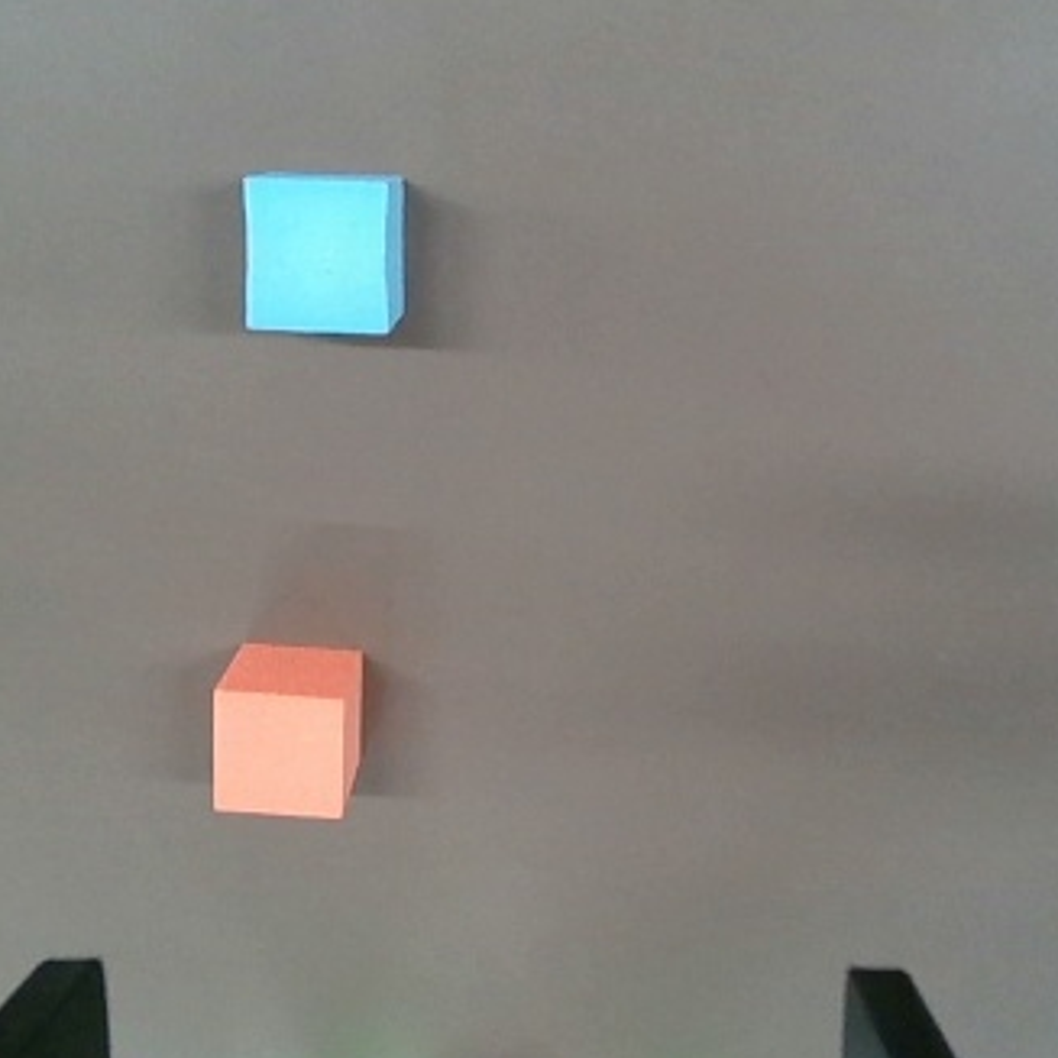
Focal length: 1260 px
If a horizontal line swept down the image from its top edge, which would it touch first, the blue block at (321, 234) or the orange block at (286, 703)?
the blue block

For a loop over y counting up from 0 in top-left-origin pixel coordinates, which is reached first, the blue block at (321, 234) or the orange block at (286, 703)?
the blue block

